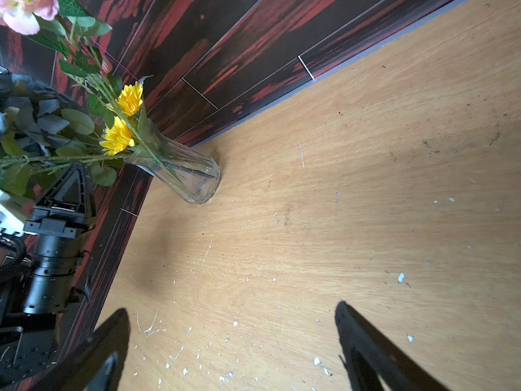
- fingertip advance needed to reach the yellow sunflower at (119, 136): 12.3 inches.
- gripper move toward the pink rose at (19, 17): Left by 8.5 inches / up by 5.4 inches / forward by 8.2 inches.
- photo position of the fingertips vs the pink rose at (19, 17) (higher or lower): Lower.
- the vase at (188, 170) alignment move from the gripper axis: Left by 3.3 inches / down by 2.8 inches.
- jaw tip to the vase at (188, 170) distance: 14.6 inches.
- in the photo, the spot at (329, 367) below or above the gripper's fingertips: Below.
